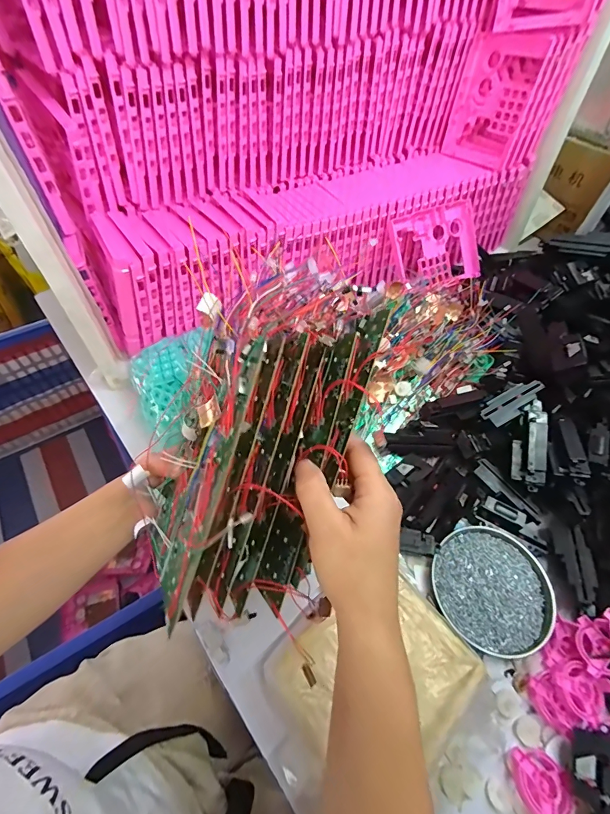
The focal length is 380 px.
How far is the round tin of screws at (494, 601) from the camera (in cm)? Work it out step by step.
Edges: (494, 528), (494, 657)
Real span ≈ 15.1 cm
Span in pixels = 657 − 528 = 129 px
Depth = focal length × real span ÷ span in pixels = 380 × 15.1 ÷ 129 = 44.5 cm
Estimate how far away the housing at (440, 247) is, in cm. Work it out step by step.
Edges: (394, 249), (476, 236)
Real span ≈ 14.6 cm
Span in pixels = √((476 − 394)² + (249 − 236)²) = 83 px
Depth = focal length × real span ÷ span in pixels = 380 × 14.6 ÷ 83 = 66.8 cm
